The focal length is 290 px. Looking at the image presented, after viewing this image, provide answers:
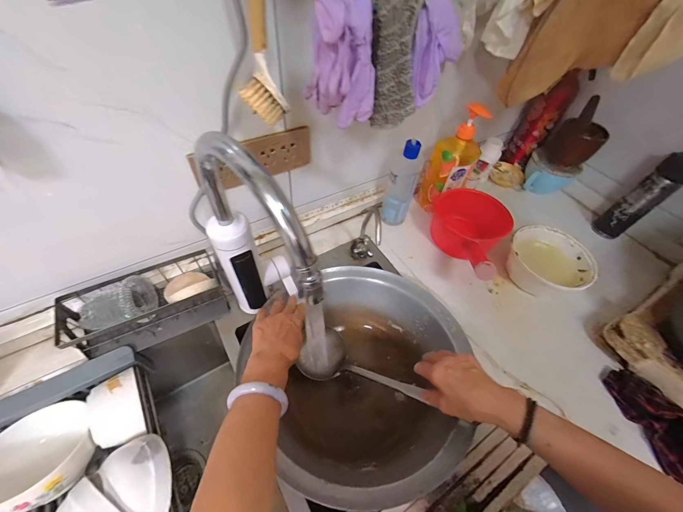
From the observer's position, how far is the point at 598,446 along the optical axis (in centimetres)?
31.8

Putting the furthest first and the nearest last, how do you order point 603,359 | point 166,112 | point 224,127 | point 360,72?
point 603,359, point 224,127, point 166,112, point 360,72

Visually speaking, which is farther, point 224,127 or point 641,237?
point 641,237

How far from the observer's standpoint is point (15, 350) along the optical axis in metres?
0.478

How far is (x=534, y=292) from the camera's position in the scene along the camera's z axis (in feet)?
2.051

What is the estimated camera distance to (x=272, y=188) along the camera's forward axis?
23.2 centimetres

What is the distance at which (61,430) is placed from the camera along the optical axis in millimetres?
451

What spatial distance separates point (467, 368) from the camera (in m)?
0.393

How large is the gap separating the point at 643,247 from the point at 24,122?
122.9 centimetres

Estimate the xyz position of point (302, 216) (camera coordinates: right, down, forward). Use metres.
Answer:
(-0.087, -0.090, 0.655)

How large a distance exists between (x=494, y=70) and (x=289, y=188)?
19.79 inches

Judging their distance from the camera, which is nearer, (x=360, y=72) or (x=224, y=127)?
(x=360, y=72)

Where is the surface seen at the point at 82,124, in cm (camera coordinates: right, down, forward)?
(-30.0, -15.2, 33.7)

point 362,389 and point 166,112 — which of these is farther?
point 362,389

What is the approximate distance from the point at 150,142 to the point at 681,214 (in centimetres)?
114.8

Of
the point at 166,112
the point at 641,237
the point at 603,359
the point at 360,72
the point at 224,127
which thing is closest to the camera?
the point at 360,72

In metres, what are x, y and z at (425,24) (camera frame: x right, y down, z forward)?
(0.099, -0.273, 0.343)

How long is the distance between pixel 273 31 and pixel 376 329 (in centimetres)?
53.7

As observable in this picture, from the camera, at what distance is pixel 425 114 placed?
600mm

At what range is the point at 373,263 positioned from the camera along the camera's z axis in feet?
2.166

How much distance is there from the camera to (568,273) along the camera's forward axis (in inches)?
25.20

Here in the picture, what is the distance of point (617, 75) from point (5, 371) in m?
1.103

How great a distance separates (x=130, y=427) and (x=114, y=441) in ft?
0.090
